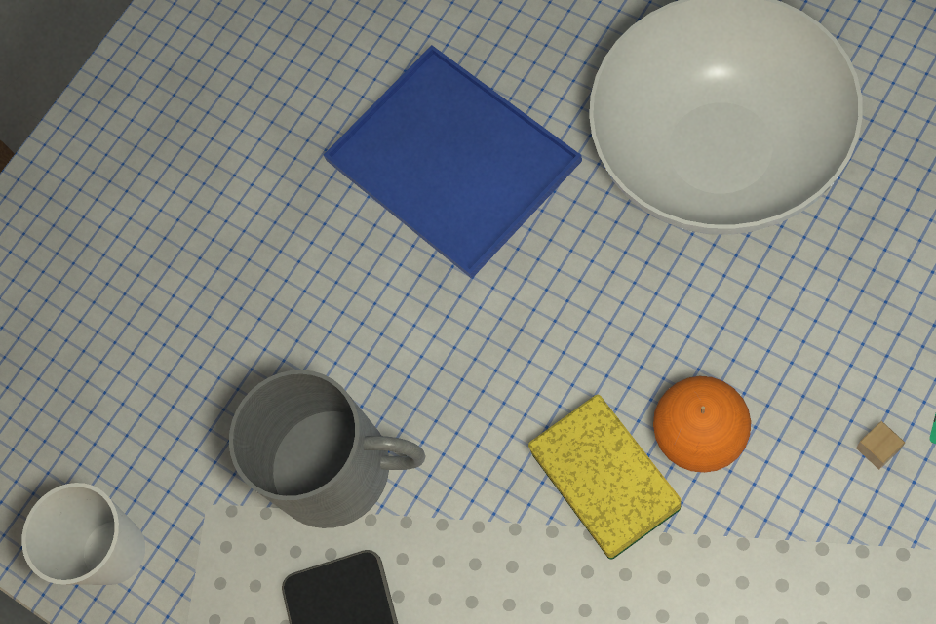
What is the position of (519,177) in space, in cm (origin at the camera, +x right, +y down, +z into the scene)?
(4.1, -10.7, 101.0)

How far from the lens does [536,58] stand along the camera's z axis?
1.05 m

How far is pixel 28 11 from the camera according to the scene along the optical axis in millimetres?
2161

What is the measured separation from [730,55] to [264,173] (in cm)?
39.0

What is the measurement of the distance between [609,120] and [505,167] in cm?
9.4

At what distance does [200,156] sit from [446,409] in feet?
1.03

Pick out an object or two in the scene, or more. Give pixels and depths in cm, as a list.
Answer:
- block (880,445): 87.6 cm
- bowl (725,113): 100.2 cm

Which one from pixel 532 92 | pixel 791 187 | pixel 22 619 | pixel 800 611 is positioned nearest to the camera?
pixel 800 611

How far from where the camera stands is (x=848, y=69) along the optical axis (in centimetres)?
93.0

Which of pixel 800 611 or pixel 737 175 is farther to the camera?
pixel 737 175

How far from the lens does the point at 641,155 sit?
991 mm

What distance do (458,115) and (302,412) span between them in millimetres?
278

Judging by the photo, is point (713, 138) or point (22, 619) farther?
point (22, 619)

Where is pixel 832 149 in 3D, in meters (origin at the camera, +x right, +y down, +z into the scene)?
(0.273, -0.122, 0.946)

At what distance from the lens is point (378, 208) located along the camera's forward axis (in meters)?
1.02

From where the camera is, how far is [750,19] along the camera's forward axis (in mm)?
979

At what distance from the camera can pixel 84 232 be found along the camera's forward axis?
41.58 inches

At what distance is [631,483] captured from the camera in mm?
886
